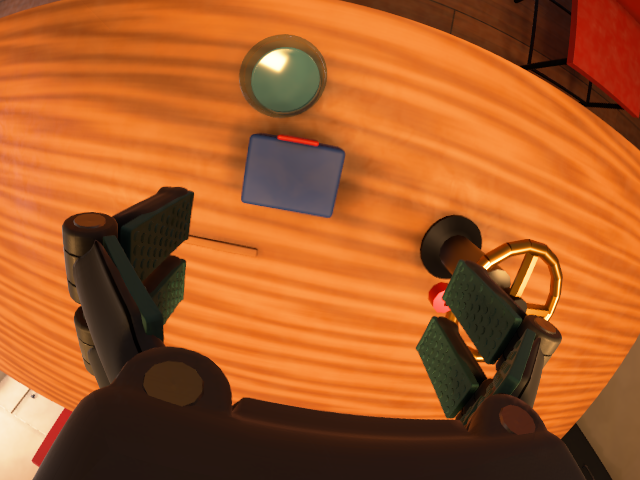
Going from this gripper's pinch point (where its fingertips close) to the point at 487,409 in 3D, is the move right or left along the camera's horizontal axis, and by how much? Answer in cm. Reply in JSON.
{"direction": "right", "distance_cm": 3.0}

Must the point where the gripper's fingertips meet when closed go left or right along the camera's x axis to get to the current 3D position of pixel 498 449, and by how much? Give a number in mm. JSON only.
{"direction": "right", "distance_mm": 27}

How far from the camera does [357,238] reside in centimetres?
46.5

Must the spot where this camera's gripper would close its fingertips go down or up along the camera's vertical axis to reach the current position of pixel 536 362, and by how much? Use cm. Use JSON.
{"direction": "down", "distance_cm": 1.6}

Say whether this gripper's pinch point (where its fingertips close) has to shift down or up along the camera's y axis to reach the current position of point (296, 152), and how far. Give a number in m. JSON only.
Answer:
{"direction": "up", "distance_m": 0.123}

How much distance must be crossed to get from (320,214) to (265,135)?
0.121 metres

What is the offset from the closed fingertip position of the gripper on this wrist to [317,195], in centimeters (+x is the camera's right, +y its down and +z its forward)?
(-0.2, -7.3, 25.7)

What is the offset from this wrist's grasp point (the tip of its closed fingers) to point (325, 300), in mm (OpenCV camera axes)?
(10, 82, 375)

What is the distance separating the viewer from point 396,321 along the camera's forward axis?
1.717 ft

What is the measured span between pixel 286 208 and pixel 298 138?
0.295 ft

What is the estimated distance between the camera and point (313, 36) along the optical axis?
35.9 centimetres

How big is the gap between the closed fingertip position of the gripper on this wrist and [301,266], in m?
0.354

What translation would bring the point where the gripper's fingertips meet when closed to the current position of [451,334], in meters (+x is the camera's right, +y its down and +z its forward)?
(0.058, 0.024, -0.006)

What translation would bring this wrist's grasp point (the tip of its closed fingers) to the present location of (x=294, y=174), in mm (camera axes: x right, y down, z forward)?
(-31, -97, 246)

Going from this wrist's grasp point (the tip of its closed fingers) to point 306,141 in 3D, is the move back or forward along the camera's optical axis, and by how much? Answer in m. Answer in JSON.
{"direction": "forward", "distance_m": 0.224}

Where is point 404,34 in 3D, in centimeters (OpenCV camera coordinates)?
(11.8, -28.6, 35.7)

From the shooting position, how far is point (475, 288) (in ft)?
0.359

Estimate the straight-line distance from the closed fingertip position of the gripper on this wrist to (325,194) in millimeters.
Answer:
267

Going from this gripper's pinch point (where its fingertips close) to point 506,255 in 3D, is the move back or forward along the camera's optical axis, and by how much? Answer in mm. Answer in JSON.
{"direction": "forward", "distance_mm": 146}

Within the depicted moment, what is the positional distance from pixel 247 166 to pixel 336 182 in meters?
0.112
